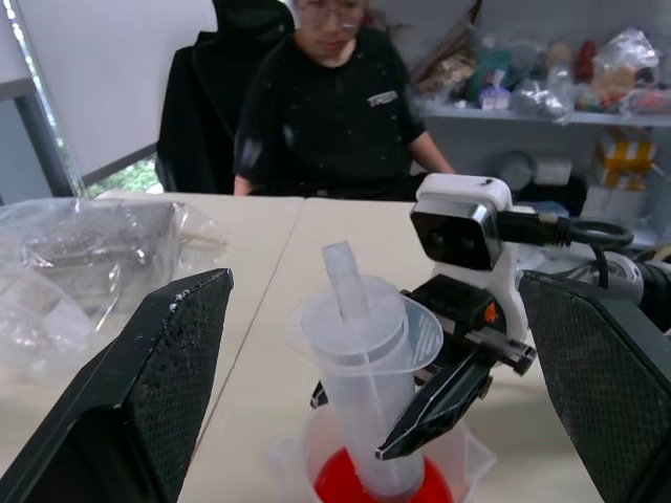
The estimated distance from the plunger rod at x=342, y=275 to the spot at x=363, y=471 is 4.7 inches.
Of the spot at x=163, y=420 and the plunger rod at x=342, y=275, the one farther from the camera is the plunger rod at x=342, y=275.
The spot at x=556, y=332 has a depth from the camera of 3.4 inches.
The direct distance between the spot at x=334, y=453 and the spot at x=603, y=390 works out to 8.6 inches.
From the viewpoint of this photo, the spot at x=334, y=453 is 10.2 inches away.
